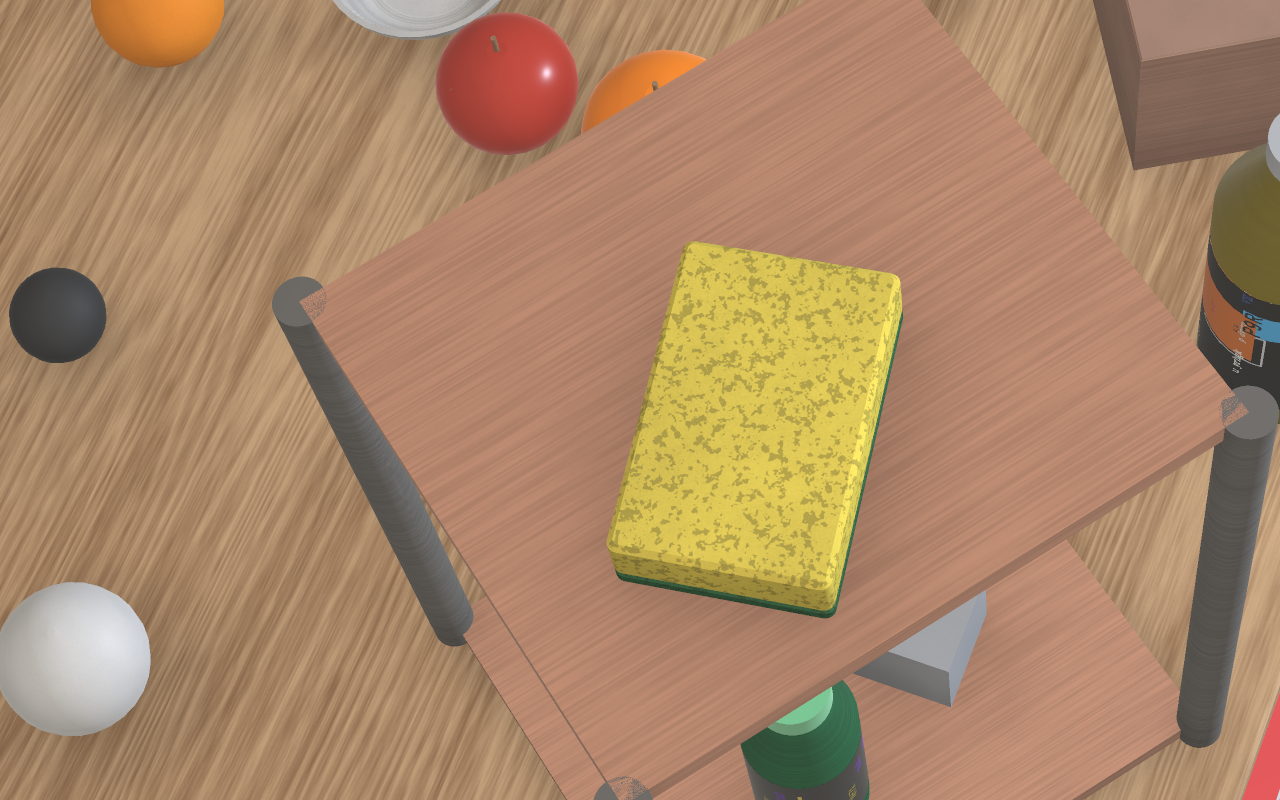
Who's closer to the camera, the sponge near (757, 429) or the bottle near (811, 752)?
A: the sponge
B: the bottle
A
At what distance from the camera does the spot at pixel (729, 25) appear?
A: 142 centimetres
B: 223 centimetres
A
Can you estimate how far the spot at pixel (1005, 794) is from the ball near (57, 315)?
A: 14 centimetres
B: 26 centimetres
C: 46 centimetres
C
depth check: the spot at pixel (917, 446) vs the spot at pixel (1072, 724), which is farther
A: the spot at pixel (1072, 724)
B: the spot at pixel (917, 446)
A
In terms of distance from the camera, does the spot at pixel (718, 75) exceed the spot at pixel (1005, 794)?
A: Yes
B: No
B
